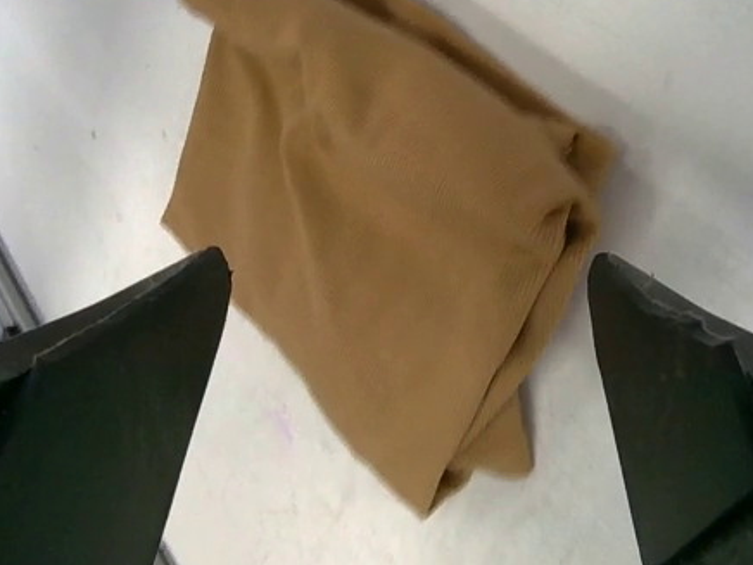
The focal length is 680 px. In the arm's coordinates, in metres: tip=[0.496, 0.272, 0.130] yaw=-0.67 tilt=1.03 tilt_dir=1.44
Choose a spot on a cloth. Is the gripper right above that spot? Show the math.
Cloth: pixel (394, 197)
Spot straight below the gripper: (551, 240)
Offset right in the picture ≈ -0.067 m
Offset up in the picture ≈ 0.008 m
Picture right, in the arm's axes = (cos(yaw), sin(yaw)) = (cos(-0.67), sin(-0.67)) = (0.784, -0.621)
Picture up, in the arm's axes = (-sin(yaw), cos(yaw)) = (0.621, 0.784)
Move = offset right × picture right + offset up × picture up = -0.067 × (0.784, -0.621) + 0.008 × (0.621, 0.784) = (-0.048, 0.048) m
New position = tip + move = (0.496, 0.272) + (-0.048, 0.048) = (0.448, 0.320) m
Length of the move = √((-0.048)² + 0.048²) = 0.068 m
Lined up (within 0.02 m)? 0.068 ≥ 0.02, so no
